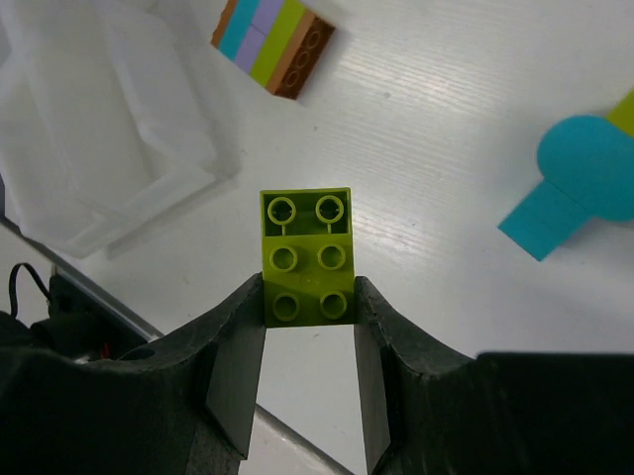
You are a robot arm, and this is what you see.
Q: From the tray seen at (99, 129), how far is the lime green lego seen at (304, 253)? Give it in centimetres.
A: 35.5 centimetres
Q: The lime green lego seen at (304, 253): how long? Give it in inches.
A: 1.8 inches
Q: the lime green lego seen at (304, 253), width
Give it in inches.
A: 1.2 inches
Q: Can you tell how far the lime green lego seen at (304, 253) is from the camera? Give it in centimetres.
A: 13.2 centimetres
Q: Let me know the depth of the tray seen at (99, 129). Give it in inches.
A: 15.2 inches
